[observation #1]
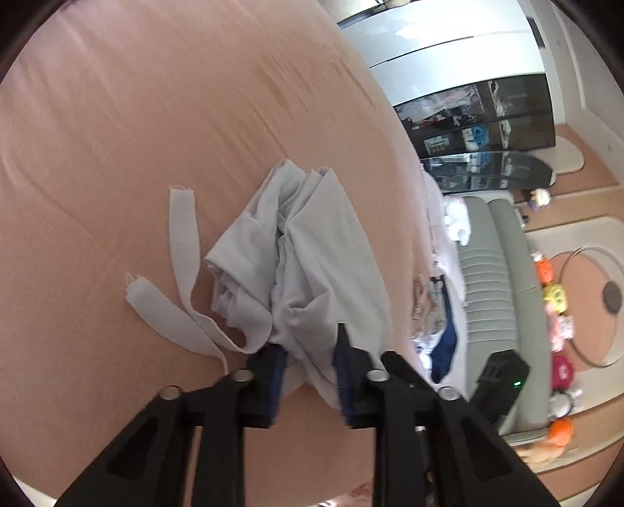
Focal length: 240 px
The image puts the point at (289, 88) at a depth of 241 mm.
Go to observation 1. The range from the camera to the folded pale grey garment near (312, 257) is 120 mm.
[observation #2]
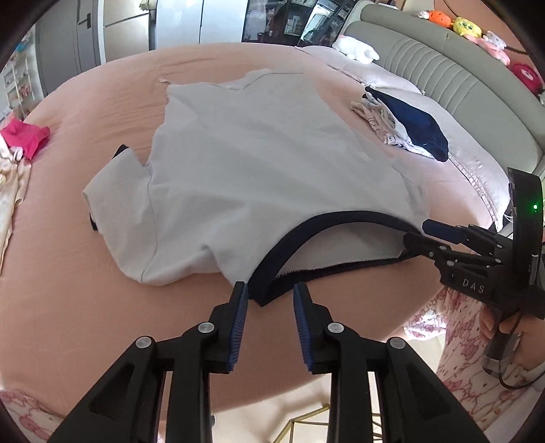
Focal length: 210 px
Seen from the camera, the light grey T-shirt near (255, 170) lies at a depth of 234 mm.
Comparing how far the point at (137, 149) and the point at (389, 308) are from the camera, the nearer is the point at (389, 308).
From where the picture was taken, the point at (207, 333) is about 71 mm away.
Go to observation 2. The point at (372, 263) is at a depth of 208 mm.
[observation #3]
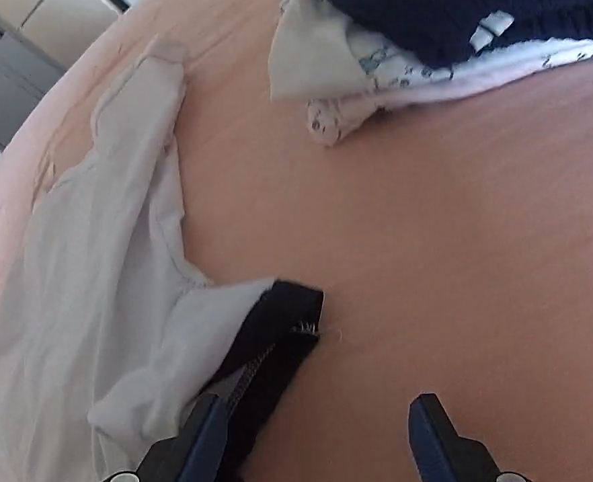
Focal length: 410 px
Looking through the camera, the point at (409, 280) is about 129 mm away.
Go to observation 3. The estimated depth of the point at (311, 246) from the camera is 157 mm.
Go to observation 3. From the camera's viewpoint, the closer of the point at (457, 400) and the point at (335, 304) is the point at (457, 400).
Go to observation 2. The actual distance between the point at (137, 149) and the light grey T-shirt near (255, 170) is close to 184 mm.
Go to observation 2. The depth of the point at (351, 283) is 196 mm.
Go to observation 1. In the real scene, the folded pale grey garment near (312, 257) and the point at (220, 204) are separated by 77 mm, point to point.
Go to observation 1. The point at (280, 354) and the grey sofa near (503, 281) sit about 1290 mm from each other.
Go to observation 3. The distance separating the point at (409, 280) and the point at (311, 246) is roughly 43 mm.
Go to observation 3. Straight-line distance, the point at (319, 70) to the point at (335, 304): 95 mm.
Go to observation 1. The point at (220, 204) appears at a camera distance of 149 mm.
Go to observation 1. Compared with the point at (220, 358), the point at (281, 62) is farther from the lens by 111 mm.
